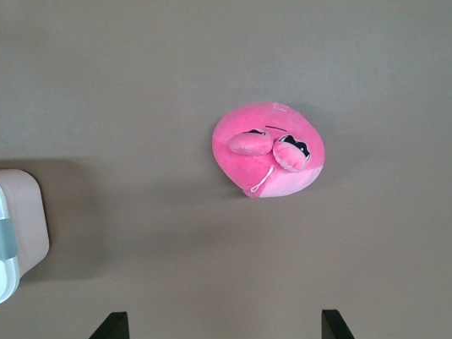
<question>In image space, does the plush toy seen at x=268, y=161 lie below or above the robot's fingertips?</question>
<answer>above</answer>
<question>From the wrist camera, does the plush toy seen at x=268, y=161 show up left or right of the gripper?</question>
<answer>right</answer>
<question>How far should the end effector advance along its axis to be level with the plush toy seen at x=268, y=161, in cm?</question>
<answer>approx. 32.6 cm</answer>
